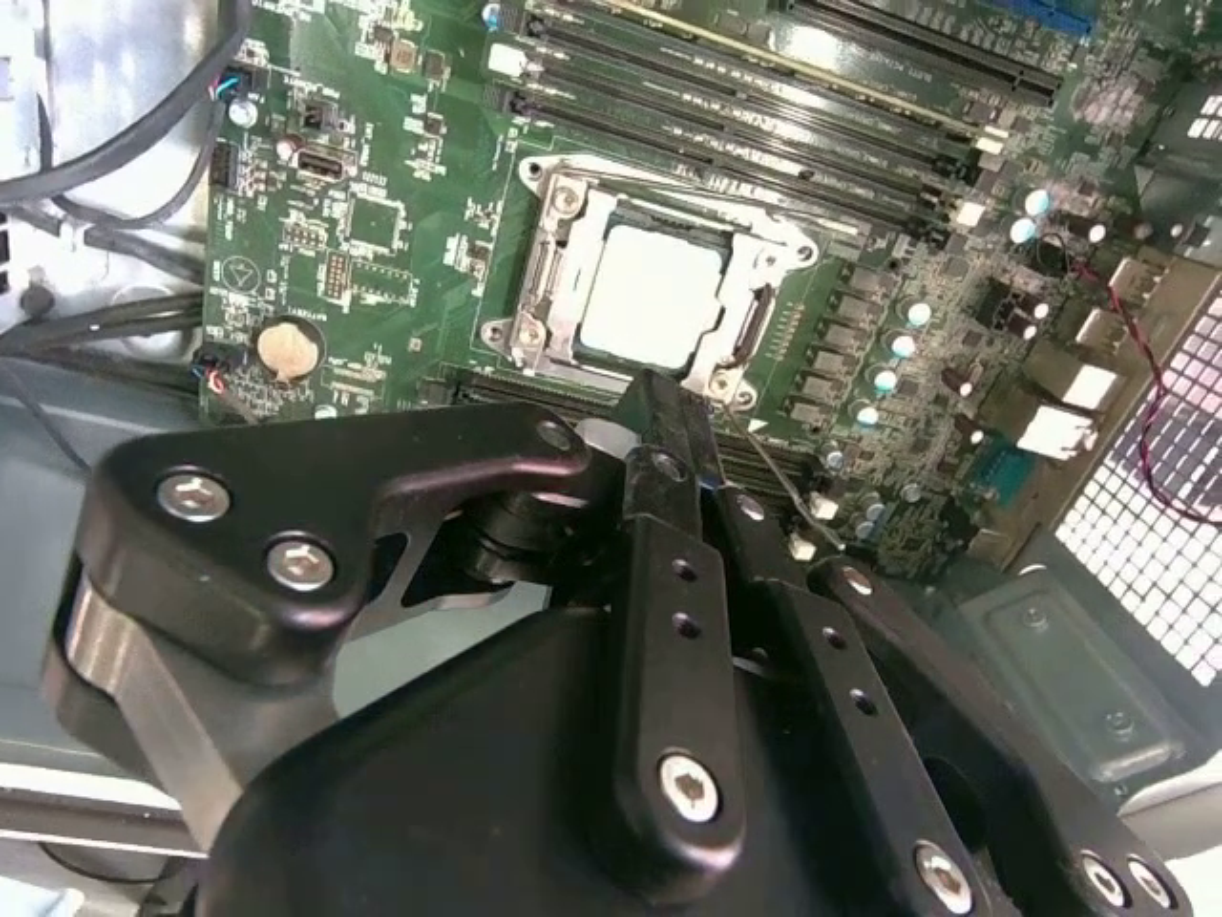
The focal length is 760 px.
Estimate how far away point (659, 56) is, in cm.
22.2
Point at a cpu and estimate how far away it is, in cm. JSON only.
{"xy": [653, 295], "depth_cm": 25.2}
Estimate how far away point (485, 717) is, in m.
0.072
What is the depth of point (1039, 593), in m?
0.261
